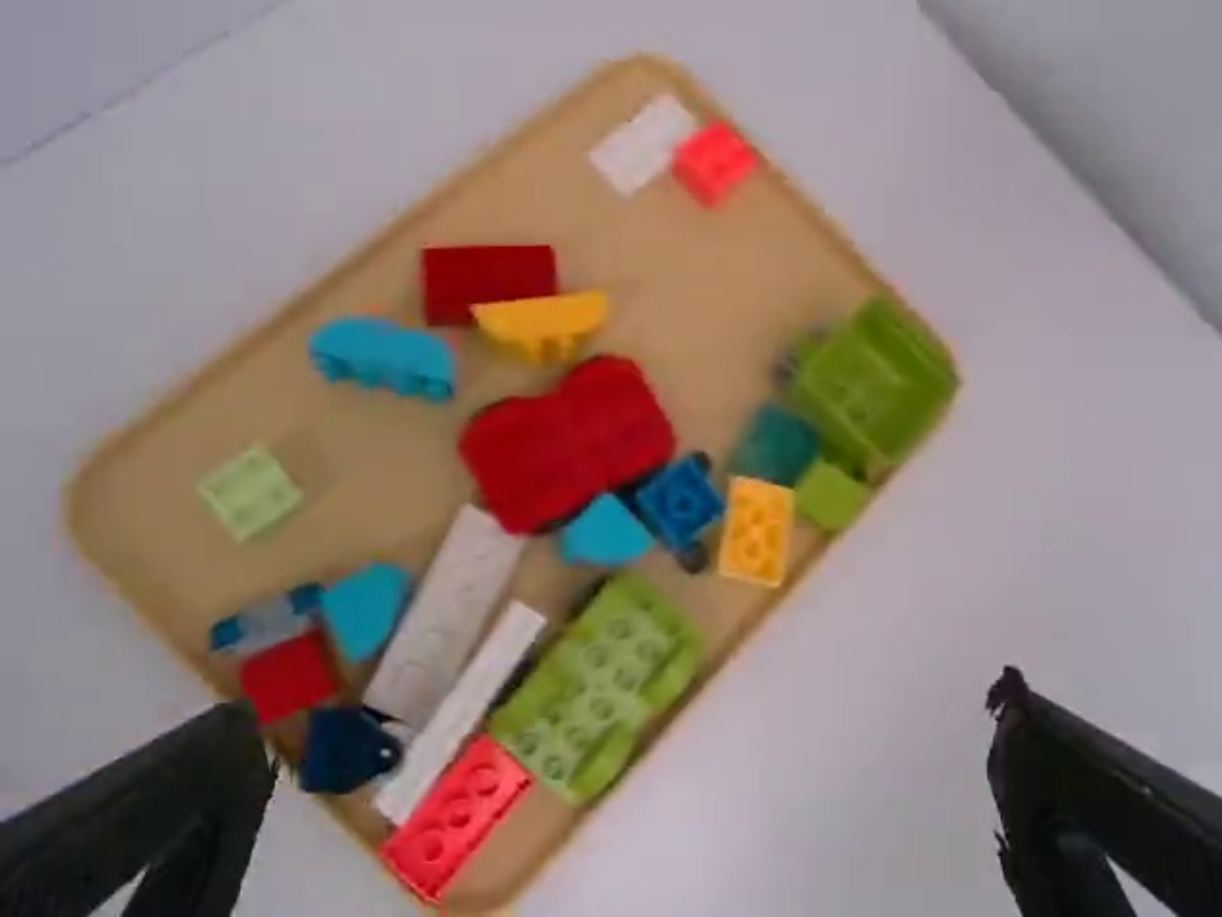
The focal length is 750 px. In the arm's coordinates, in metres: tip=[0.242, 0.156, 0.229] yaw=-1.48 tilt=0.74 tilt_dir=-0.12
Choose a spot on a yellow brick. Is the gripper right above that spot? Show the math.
Yellow brick: pixel (755, 533)
Where the gripper would land: (525, 688)
Offset right in the image ≈ 0.107 m
Offset up in the image ≈ 0.071 m
Image right, in the arm's axes = (cos(yaw), sin(yaw)) = (cos(-1.48), sin(-1.48)) = (0.091, -0.996)
Image up, in the arm's axes = (-sin(yaw), cos(yaw)) = (0.996, 0.091)
Move = offset right × image right + offset up × image up = 0.107 × (0.091, -0.996) + 0.071 × (0.996, 0.091) = (0.080, -0.100) m
Goal = tip + move = (0.242, 0.156) + (0.080, -0.100) = (0.322, 0.056) m
Length of the move = √(0.080² + (-0.100)²) = 0.128 m
Lined up (within 0.02 m)? 0.128 ≥ 0.02, so no
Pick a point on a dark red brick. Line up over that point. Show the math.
Dark red brick: pixel (491, 285)
Where the gripper would land: (525, 688)
Offset right in the image ≈ -0.022 m
Offset up in the image ≈ 0.184 m
Image right, in the arm's axes = (cos(yaw), sin(yaw)) = (cos(-1.48), sin(-1.48)) = (0.091, -0.996)
Image up, in the arm's axes = (-sin(yaw), cos(yaw)) = (0.996, 0.091)
Move = offset right × image right + offset up × image up = -0.022 × (0.091, -0.996) + 0.184 × (0.996, 0.091) = (0.181, 0.039) m
Goal = tip + move = (0.242, 0.156) + (0.181, 0.039) = (0.423, 0.195) m
Length of the move = √(0.181² + 0.039²) = 0.185 m
Lined up before moving (within 0.02 m)? 0.185 ≥ 0.02, so no
